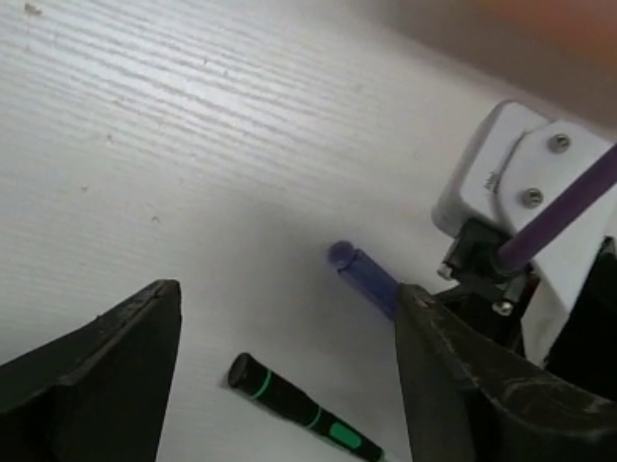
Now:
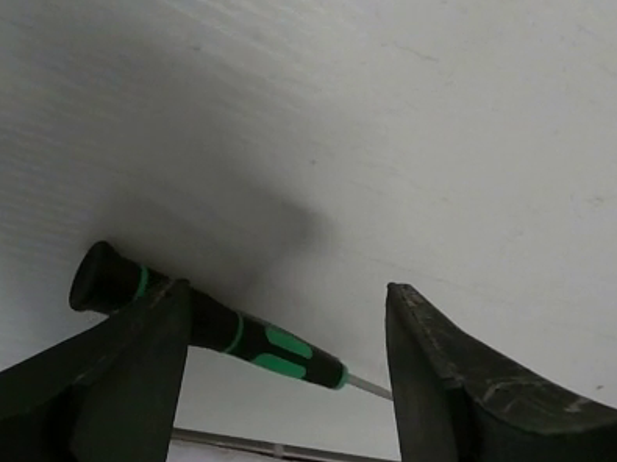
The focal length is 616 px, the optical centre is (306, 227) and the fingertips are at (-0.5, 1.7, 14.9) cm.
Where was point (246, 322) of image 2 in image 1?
[323, 413]
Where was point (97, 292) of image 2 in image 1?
[246, 379]
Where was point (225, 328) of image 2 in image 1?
[306, 409]
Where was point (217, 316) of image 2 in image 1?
[304, 401]
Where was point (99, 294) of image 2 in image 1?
[248, 380]
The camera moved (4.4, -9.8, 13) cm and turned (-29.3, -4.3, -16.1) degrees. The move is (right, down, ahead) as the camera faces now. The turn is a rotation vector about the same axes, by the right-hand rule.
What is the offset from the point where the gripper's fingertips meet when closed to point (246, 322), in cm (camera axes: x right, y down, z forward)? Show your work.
Match in image 1: (323, 413)
Lens distortion: small
Without the rotation = (323, 413) rotated by (29.3, 4.3, 16.1) degrees = (362, 99)
Parallax in y = 99 − 322 = -223 px
Pixels from centre = 99 − 227 = -128 px
Depth = (focal length × move down − pixels from centre × move ahead) / parallax = (616 × (-9.8) − (-128) × 13) / (-223) = (-6036.8 − (-1664)) / (-223) = -4372.8 / (-223) = 19.6 cm
Right of the camera = (x − centre x) × depth / focal length = (246 − 306) × 19.6 / 616 = -1.9 cm
Down from the camera = (y − centre y) × depth / focal length = (322 − 227) × 19.6 / 616 = 3.0 cm
From the fingertips = (right, down, depth) − fingertips = (-1.9, 3.0, 19.6) − (-0.5, 1.7, 14.9) = (-1.4, 1.3, 4.7) cm
Is that point where the fingertips would close? no
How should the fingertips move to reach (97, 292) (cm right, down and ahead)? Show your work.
Match in image 1: (246, 379)
Lens distortion: small
Without the rotation = (246, 379) rotated by (29.3, 4.3, 16.1) degrees = (298, 45)
Parallax in y = 45 − 292 = -247 px
Pixels from centre = 45 − 227 = -182 px
Depth = (focal length × move down − pixels from centre × move ahead) / parallax = (616 × (-9.8) − (-182) × 13) / (-247) = (-6036.8 − (-2366)) / (-247) = -3670.8 / (-247) = 14.9 cm
Right of the camera = (x − centre x) × depth / focal length = (97 − 306) × 14.9 / 616 = -5.1 cm
Down from the camera = (y − centre y) × depth / focal length = (292 − 227) × 14.9 / 616 = 1.6 cm
From the fingertips = (right, down, depth) − fingertips = (-5.1, 1.6, 14.9) − (-0.5, 1.7, 14.9) = (-4.6, -0.1, 0.0) cm
Is that point where the fingertips would close? maybe
